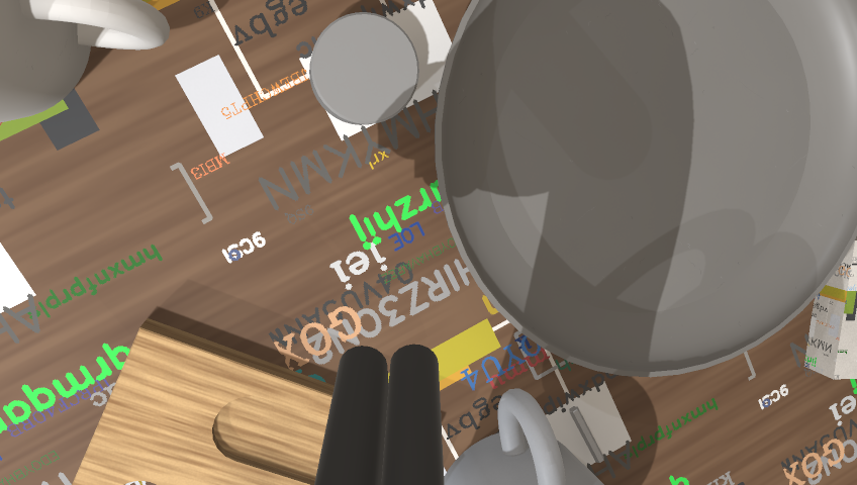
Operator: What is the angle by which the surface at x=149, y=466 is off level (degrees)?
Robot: 0°
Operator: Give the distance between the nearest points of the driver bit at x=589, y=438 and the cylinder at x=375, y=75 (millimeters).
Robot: 155 millimetres
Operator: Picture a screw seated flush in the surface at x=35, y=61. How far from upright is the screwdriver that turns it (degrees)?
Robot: 87°
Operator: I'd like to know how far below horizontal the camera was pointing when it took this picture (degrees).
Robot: 75°
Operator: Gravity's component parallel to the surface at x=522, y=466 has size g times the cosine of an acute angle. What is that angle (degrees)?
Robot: 3°
